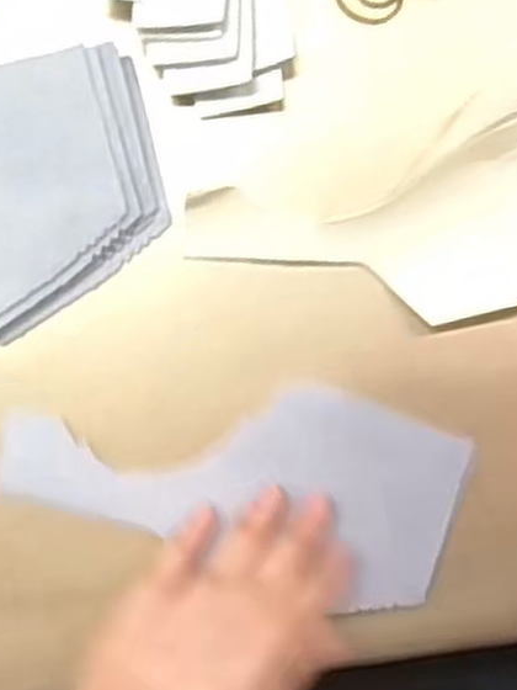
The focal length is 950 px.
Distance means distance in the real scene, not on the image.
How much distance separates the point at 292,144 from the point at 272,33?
0.138 feet

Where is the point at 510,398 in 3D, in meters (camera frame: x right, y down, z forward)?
(0.098, 0.022, 0.380)

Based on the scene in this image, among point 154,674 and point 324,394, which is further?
point 324,394

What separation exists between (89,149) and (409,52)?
0.425 ft

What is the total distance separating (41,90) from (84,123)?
0.021 meters

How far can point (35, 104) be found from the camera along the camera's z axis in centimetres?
36.3

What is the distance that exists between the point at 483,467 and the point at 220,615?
0.120 meters

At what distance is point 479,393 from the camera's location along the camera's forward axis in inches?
15.02

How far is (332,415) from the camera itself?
0.382m

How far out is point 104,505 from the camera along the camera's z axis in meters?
0.377

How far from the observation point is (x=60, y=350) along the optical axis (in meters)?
0.379

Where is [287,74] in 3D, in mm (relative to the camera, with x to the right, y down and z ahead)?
(11, -106, 380)

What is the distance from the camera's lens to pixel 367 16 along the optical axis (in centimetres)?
38.0

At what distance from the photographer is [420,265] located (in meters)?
0.378

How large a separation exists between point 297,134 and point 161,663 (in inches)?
8.16

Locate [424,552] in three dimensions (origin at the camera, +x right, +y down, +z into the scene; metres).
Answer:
(0.065, 0.082, 0.375)

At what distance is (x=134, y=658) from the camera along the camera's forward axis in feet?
1.096

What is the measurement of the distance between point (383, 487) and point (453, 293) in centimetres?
8.1

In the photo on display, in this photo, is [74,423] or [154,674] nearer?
[154,674]

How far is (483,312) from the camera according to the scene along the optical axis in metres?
0.376
